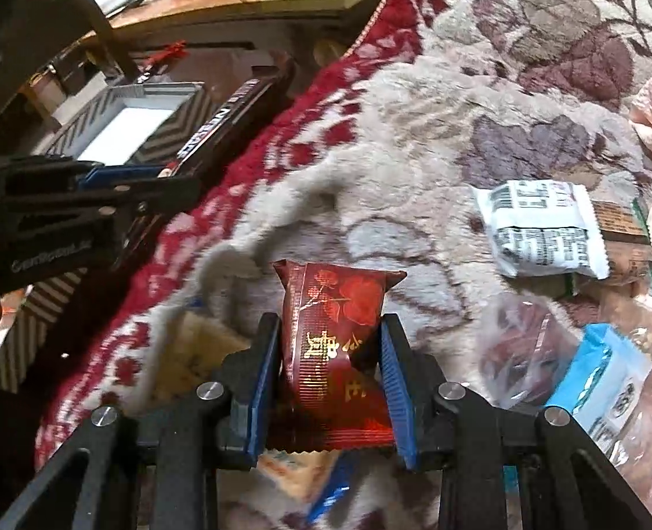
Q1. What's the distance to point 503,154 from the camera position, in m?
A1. 0.216 meters

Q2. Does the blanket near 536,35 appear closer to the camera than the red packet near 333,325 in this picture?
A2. no

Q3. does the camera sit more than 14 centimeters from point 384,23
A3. yes

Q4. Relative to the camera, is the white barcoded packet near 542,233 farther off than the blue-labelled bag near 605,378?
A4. yes

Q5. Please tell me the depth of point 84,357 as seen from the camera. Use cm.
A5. 23.7 centimeters

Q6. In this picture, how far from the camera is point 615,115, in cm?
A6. 22.3 centimeters

